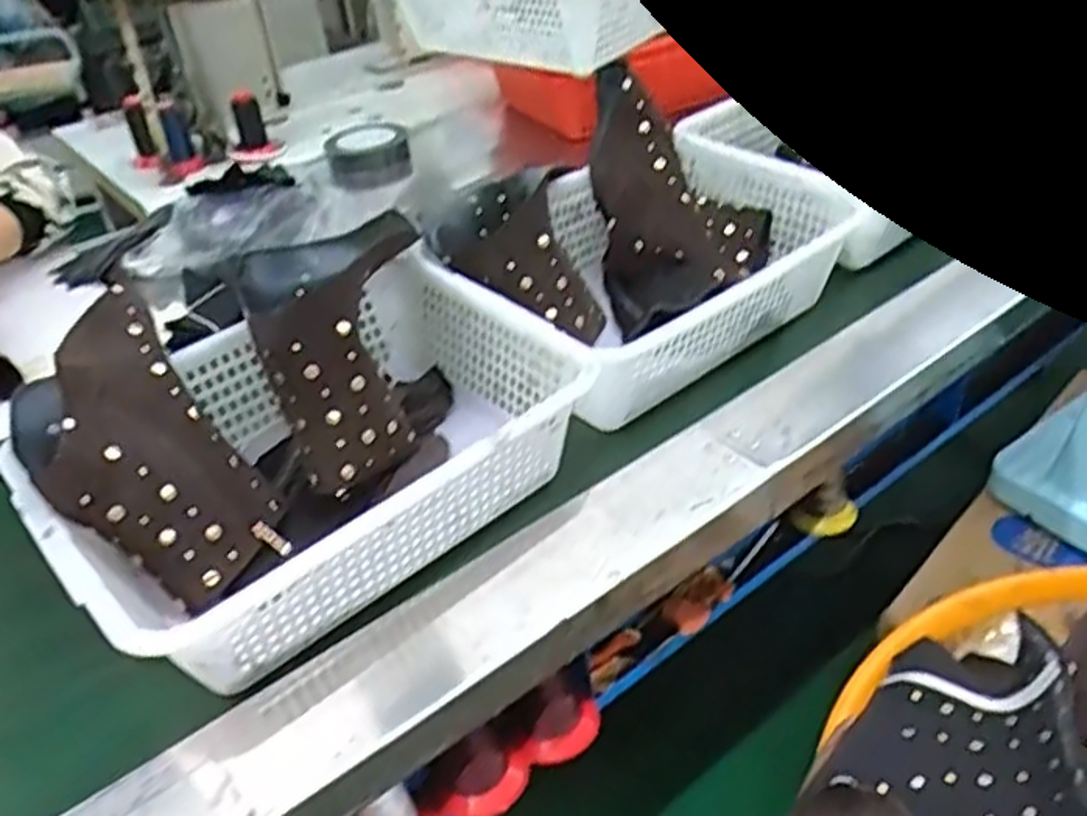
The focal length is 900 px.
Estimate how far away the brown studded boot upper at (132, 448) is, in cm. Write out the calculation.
Edges: (58, 346), (228, 589)
Actual span ≈ 23.3 cm
Span in pixels = √((228 - 58)² + (589 - 346)²) = 297 px
Distance = focal length · actual span / span in pixels = 900 · 23.3 / 297 = 70.6 cm
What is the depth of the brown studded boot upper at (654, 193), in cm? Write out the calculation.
Edges: (623, 58), (624, 341)
Actual span ≈ 32.2 cm
Span in pixels = √((624 - 623)² + (341 - 58)²) = 283 px
Distance = focal length · actual span / span in pixels = 900 · 32.2 / 283 = 102.4 cm
